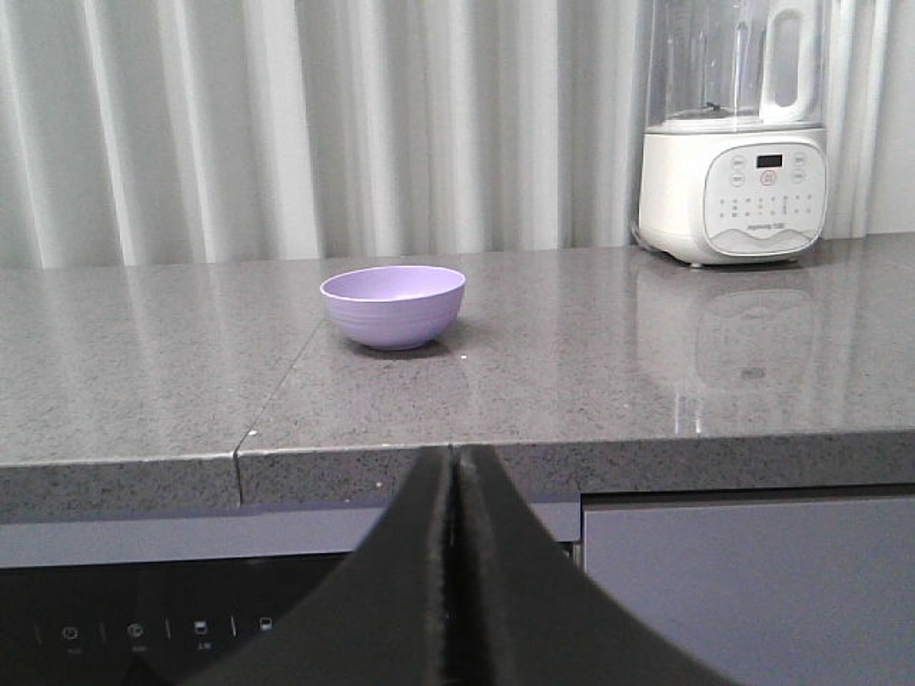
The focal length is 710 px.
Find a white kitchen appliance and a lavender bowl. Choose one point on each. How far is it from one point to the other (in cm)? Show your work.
White kitchen appliance: pixel (735, 186), depth ≈ 81.9 cm
Lavender bowl: pixel (389, 307), depth ≈ 57.9 cm
Offset across the image ≈ 40.2 cm
Depth offset = 81.9 − 57.9 = 24.0 cm
Distance = √(offset across the image² + depth offset²) = √(40.2² + 24.0²) = 46.8 cm
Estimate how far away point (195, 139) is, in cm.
101.1
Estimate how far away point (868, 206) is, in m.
1.037
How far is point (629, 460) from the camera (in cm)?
45.3
